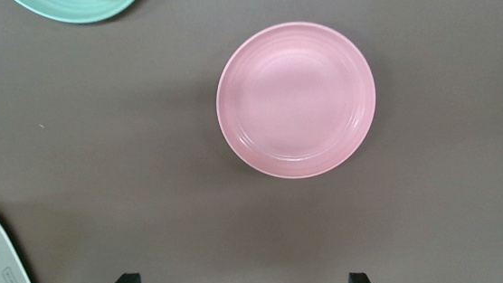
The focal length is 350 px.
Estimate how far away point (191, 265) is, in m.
0.539
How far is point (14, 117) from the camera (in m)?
0.448
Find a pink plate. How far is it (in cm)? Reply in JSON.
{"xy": [296, 92], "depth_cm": 44.6}
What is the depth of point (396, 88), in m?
0.455
